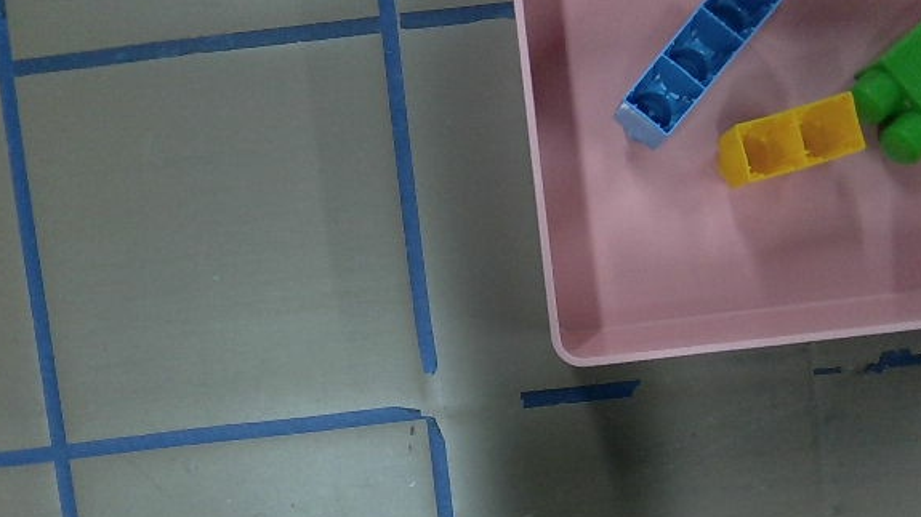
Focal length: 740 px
How far should the jaws open to grab the yellow block near (812, 133)? Measure in cm. Format: JSON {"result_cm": 3.2}
Let me check the distance from the yellow block near (812, 133) to the green block near (920, 92). Measure in cm. Format: JSON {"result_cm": 6.6}
Where along the depth axis is the green block near (920, 92), counting from the camera? Measure in cm. Format: JSON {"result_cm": 41.8}
